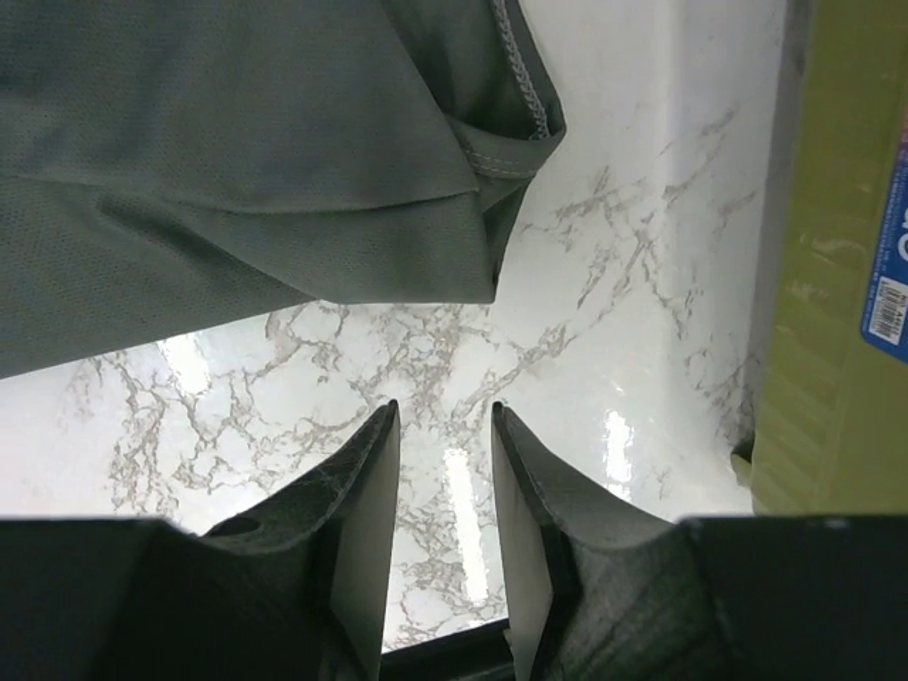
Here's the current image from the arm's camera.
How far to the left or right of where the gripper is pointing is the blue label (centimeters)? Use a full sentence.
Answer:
The sideways correction needed to align the end effector with the blue label is 12.6 centimeters right.
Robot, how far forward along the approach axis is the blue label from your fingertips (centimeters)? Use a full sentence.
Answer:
Ignoring sideways offset, the blue label is ahead of the fingertips along the approach axis by 2.9 centimeters.
